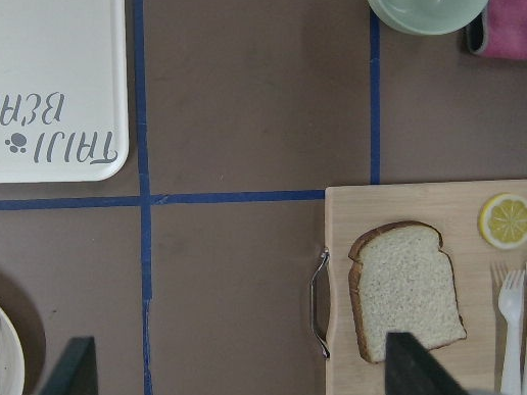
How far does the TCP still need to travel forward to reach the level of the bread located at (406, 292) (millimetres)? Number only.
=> 319
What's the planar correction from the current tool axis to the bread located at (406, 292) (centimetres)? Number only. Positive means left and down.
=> [-19.7, 10.0]
